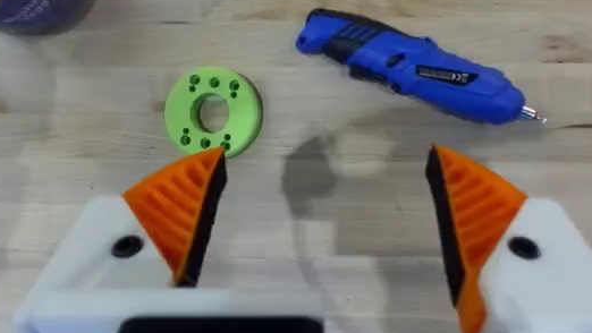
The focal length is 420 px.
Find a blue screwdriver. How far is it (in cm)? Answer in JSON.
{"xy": [392, 58], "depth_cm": 35.3}
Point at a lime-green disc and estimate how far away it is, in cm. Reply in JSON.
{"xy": [209, 83], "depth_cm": 38.7}
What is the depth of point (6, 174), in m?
0.42
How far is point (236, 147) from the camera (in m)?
0.38
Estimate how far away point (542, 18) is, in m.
0.39
